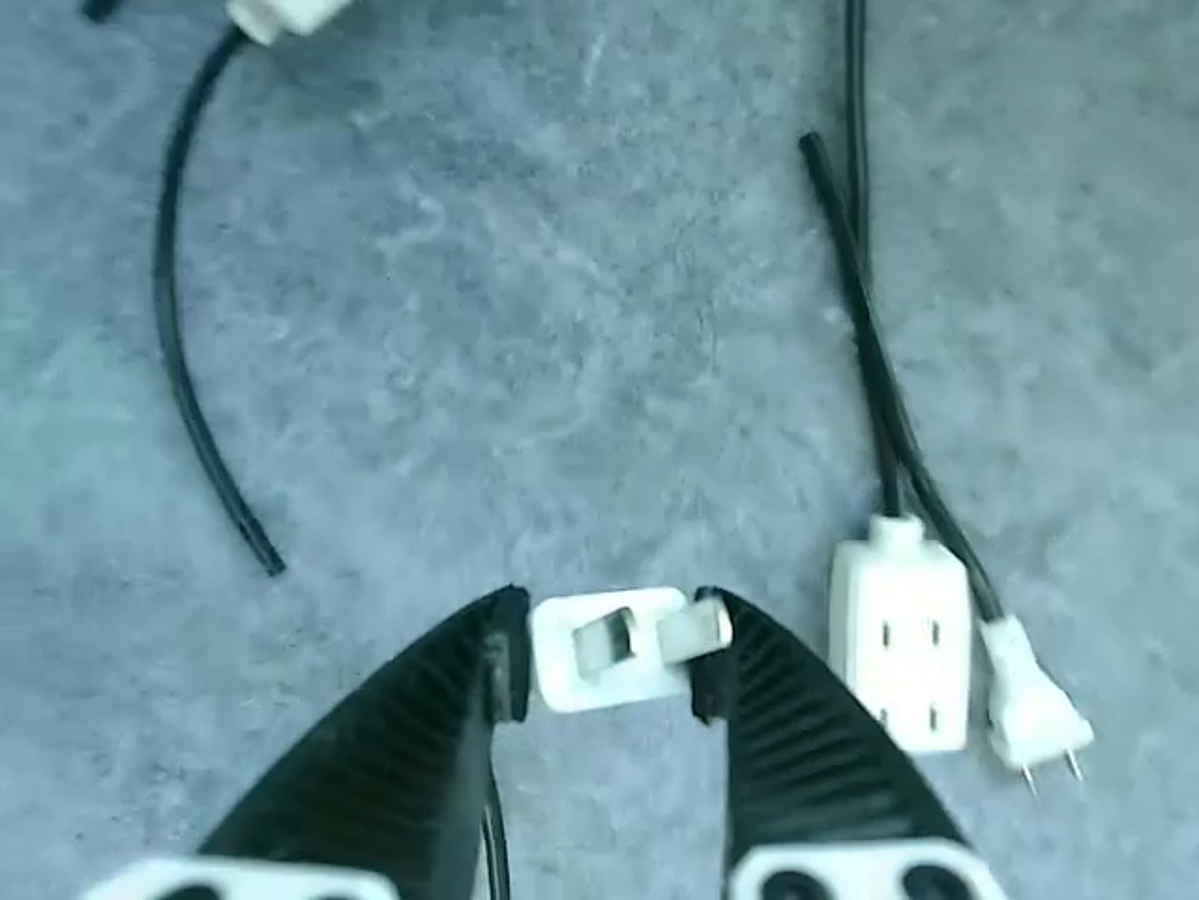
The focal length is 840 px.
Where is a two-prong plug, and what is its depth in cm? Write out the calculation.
Pixel: (1033, 704)
Endpoints: (991, 727), (1056, 682)
Apparent size = √((1056 - 991)² + (727 - 682)²) = 79 px
Physical size ≈ 2.0 cm
Depth = focal length × physical size / apparent size = 840 × 2.0 / 79 = 21.3 cm
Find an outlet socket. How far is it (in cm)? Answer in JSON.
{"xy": [898, 638], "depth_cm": 20.0}
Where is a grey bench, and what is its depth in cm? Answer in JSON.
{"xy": [564, 282], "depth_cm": 19.3}
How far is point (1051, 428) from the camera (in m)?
0.21
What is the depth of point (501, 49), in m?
0.18
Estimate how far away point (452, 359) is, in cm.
19.6
